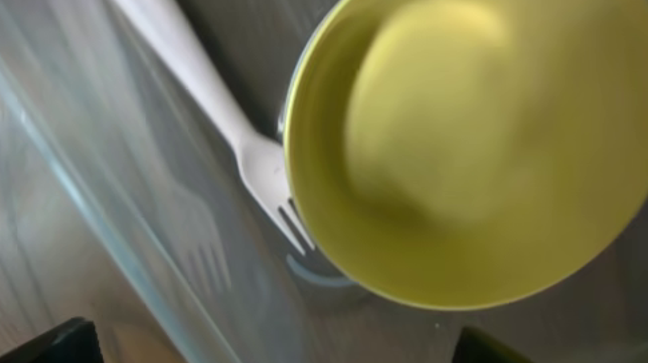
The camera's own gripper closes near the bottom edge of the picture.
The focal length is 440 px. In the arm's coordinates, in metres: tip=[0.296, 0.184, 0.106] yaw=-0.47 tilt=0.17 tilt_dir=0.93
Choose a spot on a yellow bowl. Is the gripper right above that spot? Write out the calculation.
Yellow bowl: at (572, 7)
Going straight down, the gripper lands at: (263, 211)
Offset right in the image ≈ 0.094 m
Offset up in the image ≈ 0.082 m
Image right, in the arm's axes = (cos(yaw), sin(yaw)) = (cos(-0.47), sin(-0.47)) = (0.892, -0.453)
Image up, in the arm's axes = (-sin(yaw), cos(yaw)) = (0.453, 0.892)
Move = offset right × image right + offset up × image up = 0.094 × (0.892, -0.453) + 0.082 × (0.453, 0.892) = (0.121, 0.031) m
Target = tip + move = (0.296, 0.184) + (0.121, 0.031) = (0.417, 0.215) m
Distance to move = √(0.121² + 0.031²) = 0.125 m
Lined up (within 0.02 m)? 0.125 ≥ 0.02, so no
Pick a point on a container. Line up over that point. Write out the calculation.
Container: at (319, 359)
Going straight down, the gripper lands at: (263, 211)
Offset right in the image ≈ 0.030 m
Offset up in the image ≈ -0.086 m
Image right, in the arm's axes = (cos(yaw), sin(yaw)) = (cos(-0.47), sin(-0.47)) = (0.892, -0.453)
Image up, in the arm's axes = (-sin(yaw), cos(yaw)) = (0.453, 0.892)
Move = offset right × image right + offset up × image up = 0.030 × (0.892, -0.453) + (-0.086) × (0.453, 0.892) = (-0.012, -0.090) m
Target = tip + move = (0.296, 0.184) + (-0.012, -0.090) = (0.284, 0.094) m
Distance to move = √((-0.012)² + (-0.090)²) = 0.091 m
Lined up to begin with (within 0.02 m)? 0.091 ≥ 0.02, so no
